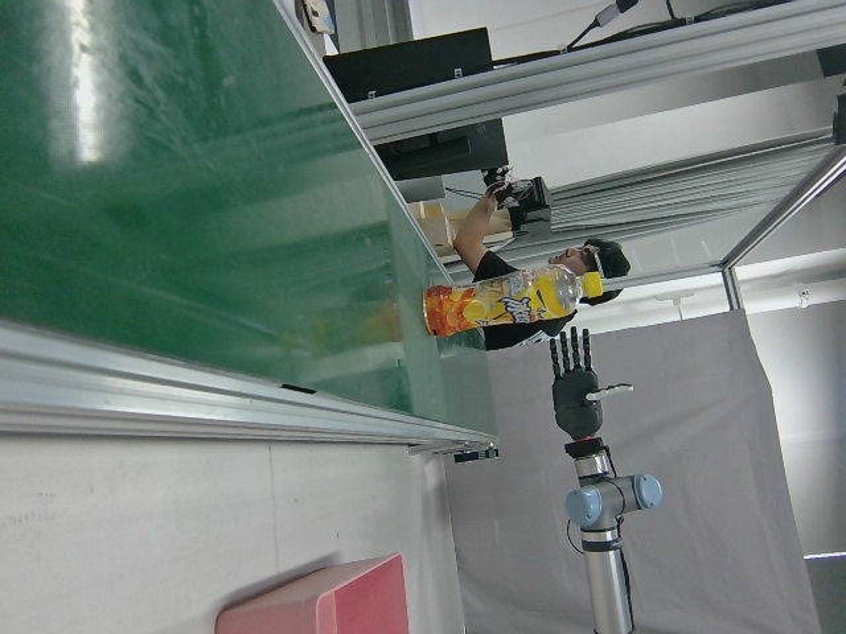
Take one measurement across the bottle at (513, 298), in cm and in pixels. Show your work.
True size ≈ 6.5 cm
Edge pixels: (509, 274), (517, 322)
Size in the image = √((517 − 509)² + (322 − 274)²) = 49 px
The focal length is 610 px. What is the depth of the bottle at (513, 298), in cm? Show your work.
Distance = focal length × true size ÷ size in the image = 610 × 6.5 ÷ 49 = 80.9 cm
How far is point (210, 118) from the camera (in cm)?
26.4
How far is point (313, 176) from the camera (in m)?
0.398
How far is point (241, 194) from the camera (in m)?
0.282
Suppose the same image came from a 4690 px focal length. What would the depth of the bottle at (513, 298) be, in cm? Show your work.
Distance = focal length × true size ÷ size in the image = 4690 × 6.5 ÷ 49 = 622.1 cm
